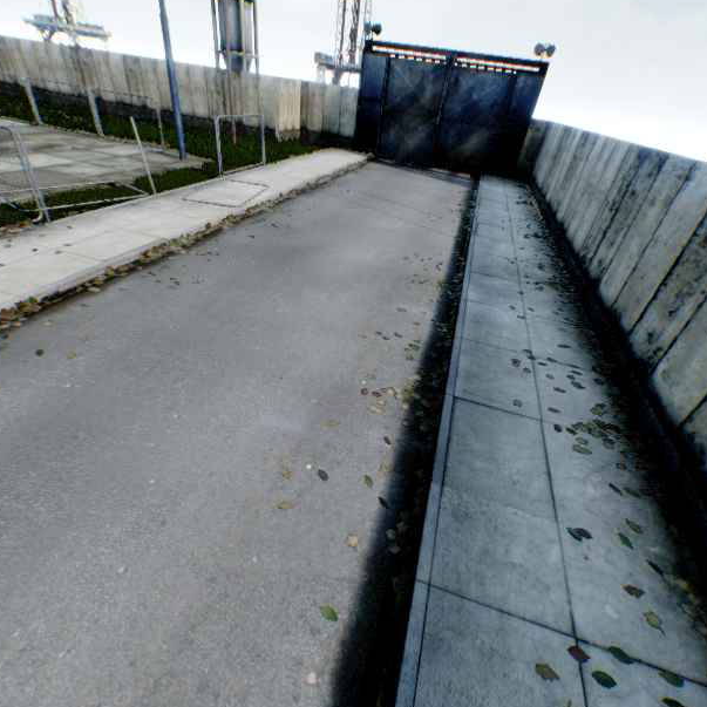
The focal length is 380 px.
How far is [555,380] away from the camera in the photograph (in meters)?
6.60

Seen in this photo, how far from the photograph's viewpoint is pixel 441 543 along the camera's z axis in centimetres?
392

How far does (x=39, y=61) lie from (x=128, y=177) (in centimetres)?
2348

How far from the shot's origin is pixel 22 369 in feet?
18.4

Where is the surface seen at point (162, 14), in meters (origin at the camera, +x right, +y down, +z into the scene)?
(-7.39, -13.09, 14.79)

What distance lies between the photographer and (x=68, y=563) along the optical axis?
11.7 ft

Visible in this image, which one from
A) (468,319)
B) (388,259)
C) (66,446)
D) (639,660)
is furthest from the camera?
(388,259)

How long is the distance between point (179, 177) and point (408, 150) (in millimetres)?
16843

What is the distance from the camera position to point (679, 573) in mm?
3931

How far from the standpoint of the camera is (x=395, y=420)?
563 cm

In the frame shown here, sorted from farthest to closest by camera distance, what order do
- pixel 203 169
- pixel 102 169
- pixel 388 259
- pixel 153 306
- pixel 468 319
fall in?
pixel 203 169 > pixel 102 169 > pixel 388 259 > pixel 468 319 > pixel 153 306

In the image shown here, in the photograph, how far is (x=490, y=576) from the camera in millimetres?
3701

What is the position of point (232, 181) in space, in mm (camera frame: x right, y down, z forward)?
(-4976, -7094, 15631)

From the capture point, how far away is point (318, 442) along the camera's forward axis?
16.8ft

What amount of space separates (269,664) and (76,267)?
327 inches

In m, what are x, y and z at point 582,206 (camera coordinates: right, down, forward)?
(7.12, -4.56, 11.68)

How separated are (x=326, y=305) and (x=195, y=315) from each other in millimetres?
2684

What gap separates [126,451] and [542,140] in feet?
90.4

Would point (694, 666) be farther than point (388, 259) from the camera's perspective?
No

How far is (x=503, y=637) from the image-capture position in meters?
3.28

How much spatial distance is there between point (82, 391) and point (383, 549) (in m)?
4.70

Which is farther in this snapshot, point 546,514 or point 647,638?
point 546,514

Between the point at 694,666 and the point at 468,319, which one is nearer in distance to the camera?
the point at 694,666
